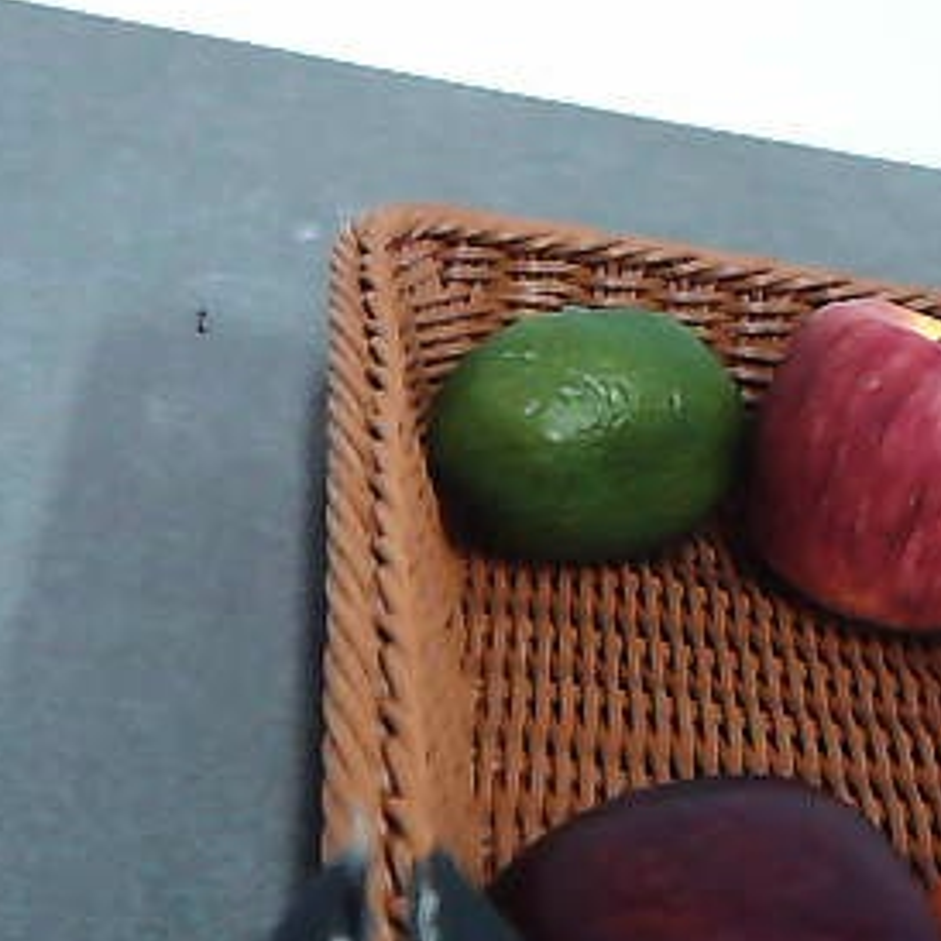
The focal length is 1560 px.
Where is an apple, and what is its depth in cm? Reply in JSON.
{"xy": [922, 444], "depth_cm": 33.2}
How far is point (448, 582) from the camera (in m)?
0.336
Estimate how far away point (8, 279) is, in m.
0.466
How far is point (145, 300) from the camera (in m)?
0.472
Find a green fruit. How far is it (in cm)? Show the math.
Location: (585, 427)
Edges: (585, 310), (585, 558)
Apparent size = 558 - 310 = 248 px
Actual size ≈ 5.5 cm
Distance = focal length * actual size / apparent size = 1560 * 5.5 / 248 = 34.6 cm
